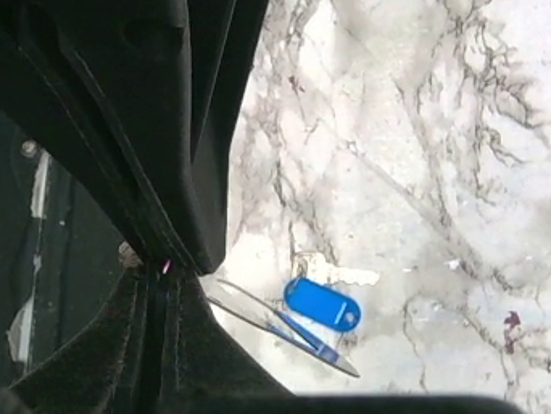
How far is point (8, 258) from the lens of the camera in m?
0.415

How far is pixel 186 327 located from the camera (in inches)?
3.91

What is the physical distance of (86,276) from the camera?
41.3 cm

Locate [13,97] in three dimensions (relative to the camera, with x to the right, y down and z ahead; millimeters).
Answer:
(-42, -18, 98)

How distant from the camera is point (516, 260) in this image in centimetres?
40.4

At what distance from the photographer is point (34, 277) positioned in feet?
1.351

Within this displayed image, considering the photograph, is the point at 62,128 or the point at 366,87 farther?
the point at 366,87

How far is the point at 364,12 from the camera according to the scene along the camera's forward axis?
44.0 cm

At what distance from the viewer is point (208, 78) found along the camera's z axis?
12.3 centimetres

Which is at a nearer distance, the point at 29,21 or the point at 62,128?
the point at 29,21

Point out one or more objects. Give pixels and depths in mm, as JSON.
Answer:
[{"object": "blue-headed key", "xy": [319, 303], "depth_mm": 399}]

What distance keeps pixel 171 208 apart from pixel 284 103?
313mm

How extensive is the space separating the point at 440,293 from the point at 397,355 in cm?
4.6

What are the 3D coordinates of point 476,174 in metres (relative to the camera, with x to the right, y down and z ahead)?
(0.124, -0.020, 0.416)

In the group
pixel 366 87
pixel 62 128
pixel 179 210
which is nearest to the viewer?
pixel 62 128

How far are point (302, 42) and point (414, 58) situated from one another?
0.075 metres

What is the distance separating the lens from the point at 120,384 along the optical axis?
7.7 cm

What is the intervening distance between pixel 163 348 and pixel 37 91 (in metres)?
0.045
